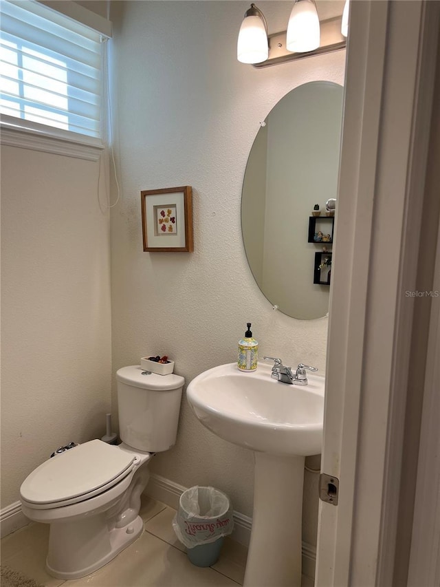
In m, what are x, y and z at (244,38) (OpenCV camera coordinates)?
(0.09, -0.92, 1.48)

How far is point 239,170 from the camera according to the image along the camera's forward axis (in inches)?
66.9

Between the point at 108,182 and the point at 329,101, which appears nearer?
the point at 329,101

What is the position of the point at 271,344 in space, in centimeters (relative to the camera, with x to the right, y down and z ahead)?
(21, 21, 168)

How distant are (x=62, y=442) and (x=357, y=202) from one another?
6.55 feet

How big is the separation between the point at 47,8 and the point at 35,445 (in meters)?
2.01

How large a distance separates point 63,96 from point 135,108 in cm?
34

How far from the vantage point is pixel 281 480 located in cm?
143

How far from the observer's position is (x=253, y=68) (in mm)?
1605

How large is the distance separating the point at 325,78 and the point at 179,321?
3.86 feet

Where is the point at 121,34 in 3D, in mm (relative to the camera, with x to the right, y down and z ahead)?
(-491, -1289, 2041)

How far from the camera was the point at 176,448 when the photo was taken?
205 centimetres

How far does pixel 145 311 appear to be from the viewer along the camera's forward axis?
6.91ft

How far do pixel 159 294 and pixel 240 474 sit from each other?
3.00 feet

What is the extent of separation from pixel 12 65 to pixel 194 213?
1008mm

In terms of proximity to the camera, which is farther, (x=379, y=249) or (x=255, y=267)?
(x=255, y=267)

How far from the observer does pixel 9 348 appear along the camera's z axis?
1.84 meters

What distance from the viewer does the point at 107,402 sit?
230cm

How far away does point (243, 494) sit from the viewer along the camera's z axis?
1821 mm

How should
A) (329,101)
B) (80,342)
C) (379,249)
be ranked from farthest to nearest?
(80,342)
(329,101)
(379,249)

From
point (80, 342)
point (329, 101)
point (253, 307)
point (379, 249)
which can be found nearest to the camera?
point (379, 249)

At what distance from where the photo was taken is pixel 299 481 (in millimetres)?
1452

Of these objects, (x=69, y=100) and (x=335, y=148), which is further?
(x=69, y=100)
